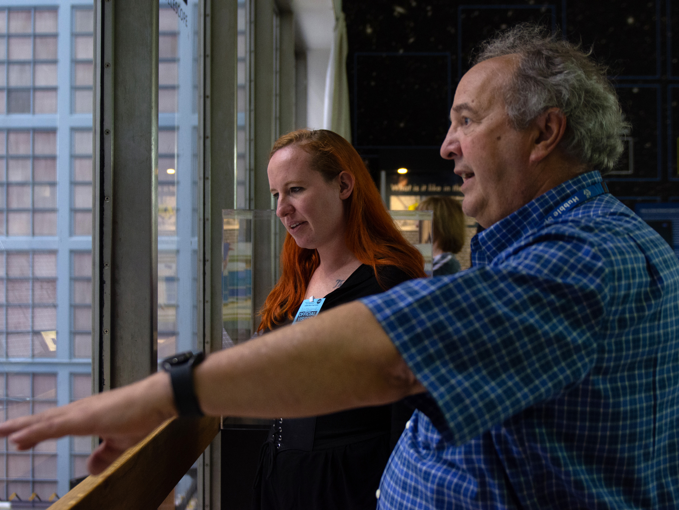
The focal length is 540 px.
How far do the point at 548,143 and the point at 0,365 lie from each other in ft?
3.49

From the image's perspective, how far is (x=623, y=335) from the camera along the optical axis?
573 mm

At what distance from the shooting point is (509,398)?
1.61 ft

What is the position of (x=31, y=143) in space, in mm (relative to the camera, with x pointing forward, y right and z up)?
(1160, -664, 241)

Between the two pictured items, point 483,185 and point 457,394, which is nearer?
point 457,394

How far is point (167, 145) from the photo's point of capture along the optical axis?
1.92 metres

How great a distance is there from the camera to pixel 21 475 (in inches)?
45.1

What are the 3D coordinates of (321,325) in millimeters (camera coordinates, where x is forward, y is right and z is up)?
(484, -16, -63)

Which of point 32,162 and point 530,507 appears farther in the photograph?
point 32,162

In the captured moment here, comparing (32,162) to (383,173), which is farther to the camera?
(383,173)

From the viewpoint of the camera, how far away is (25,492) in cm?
115

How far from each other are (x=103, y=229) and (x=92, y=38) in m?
0.49

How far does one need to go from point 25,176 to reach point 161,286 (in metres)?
0.67

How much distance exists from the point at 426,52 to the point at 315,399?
184 inches

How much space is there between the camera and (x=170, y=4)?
1.90m

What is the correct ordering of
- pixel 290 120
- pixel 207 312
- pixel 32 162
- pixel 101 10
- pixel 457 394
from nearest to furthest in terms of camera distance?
pixel 457 394 → pixel 32 162 → pixel 101 10 → pixel 207 312 → pixel 290 120

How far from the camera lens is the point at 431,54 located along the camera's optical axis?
4.68m

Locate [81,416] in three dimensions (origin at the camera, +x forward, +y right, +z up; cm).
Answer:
(51, -24, -15)

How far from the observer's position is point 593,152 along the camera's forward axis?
2.50ft

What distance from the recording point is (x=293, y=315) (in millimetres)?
1504

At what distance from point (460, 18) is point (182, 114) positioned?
346 cm

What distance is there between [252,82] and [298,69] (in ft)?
6.84

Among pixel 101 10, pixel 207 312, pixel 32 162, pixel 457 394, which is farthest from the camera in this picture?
pixel 207 312
